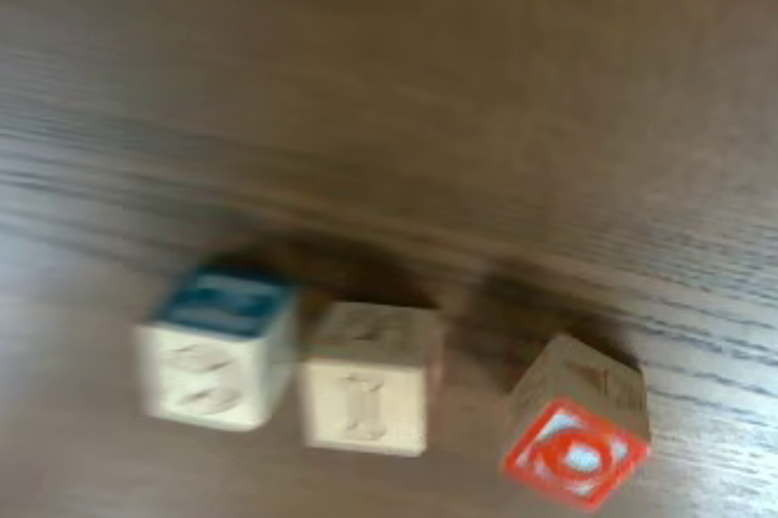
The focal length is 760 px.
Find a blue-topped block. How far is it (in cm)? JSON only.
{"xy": [228, 301], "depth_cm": 19.1}
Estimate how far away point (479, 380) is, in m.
0.218
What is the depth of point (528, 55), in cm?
16.7
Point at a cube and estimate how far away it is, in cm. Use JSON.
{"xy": [577, 406], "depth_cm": 18.4}
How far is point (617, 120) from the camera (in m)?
0.173
